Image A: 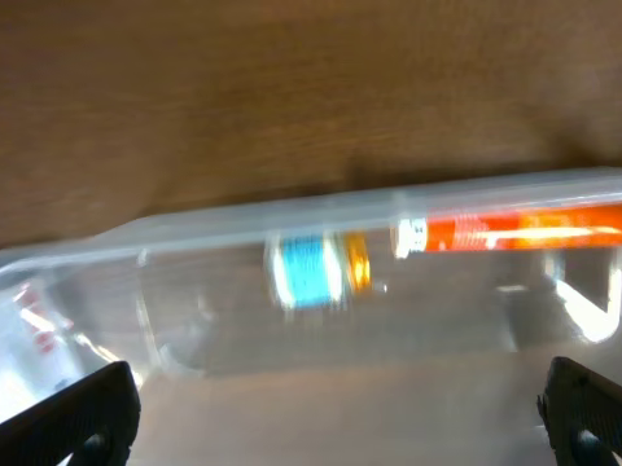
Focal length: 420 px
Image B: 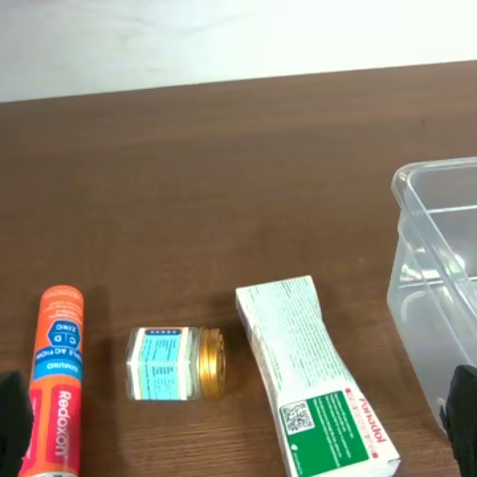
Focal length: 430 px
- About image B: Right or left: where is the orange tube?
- Left
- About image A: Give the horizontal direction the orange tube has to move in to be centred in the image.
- Left
